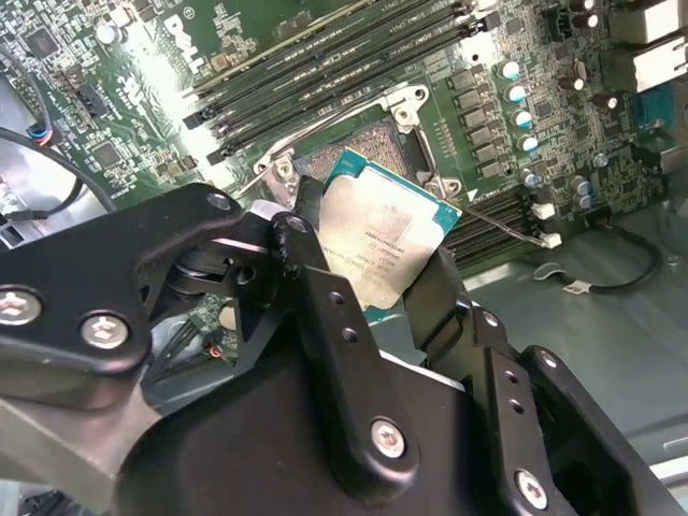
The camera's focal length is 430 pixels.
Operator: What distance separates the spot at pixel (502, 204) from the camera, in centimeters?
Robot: About 25.1 centimeters
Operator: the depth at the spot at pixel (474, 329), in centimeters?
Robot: About 11.2 centimeters
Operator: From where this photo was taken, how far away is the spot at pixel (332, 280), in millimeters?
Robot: About 92 millimeters
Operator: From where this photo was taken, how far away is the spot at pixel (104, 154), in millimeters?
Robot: About 235 millimeters
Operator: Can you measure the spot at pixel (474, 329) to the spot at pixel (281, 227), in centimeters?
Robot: About 5.7 centimeters
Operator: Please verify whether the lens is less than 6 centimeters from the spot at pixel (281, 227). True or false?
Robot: False
